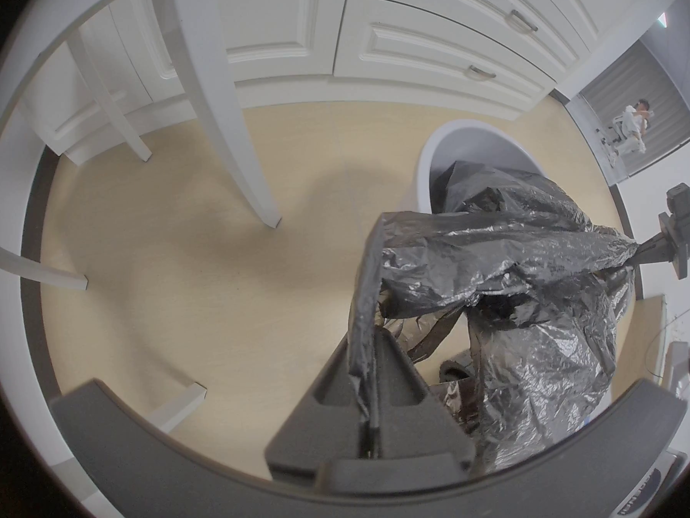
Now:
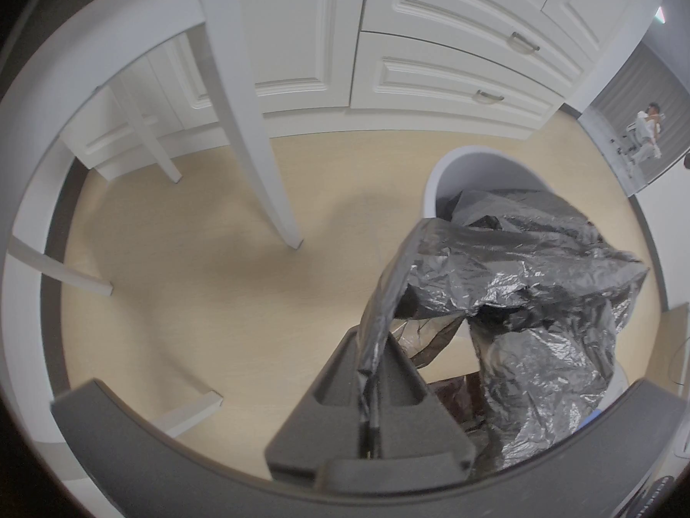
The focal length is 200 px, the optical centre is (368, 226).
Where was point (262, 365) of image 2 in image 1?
[244, 353]
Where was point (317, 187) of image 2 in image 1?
[296, 161]
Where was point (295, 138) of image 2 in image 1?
[272, 108]
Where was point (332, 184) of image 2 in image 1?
[313, 158]
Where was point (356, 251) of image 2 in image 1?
[338, 230]
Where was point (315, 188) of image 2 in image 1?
[294, 162]
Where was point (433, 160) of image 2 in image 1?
[420, 135]
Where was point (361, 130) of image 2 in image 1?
[344, 101]
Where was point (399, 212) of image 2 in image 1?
[383, 189]
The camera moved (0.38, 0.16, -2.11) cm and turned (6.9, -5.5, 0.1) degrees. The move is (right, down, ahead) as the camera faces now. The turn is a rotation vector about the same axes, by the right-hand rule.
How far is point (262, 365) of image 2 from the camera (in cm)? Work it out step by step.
Same point in image 1: (244, 353)
Lens distortion: too large to triangulate
Estimated depth ≈ 26.8 cm
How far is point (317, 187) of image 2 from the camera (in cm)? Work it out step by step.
Same point in image 1: (296, 161)
Lens distortion: small
Corrected for the turn = (296, 161) rotated by (-6.9, 5.5, -0.1) degrees = (319, 188)
Shift in x = 319 - 317 = 2 px, too small to triangulate
Estimated depth ≈ 42.9 cm
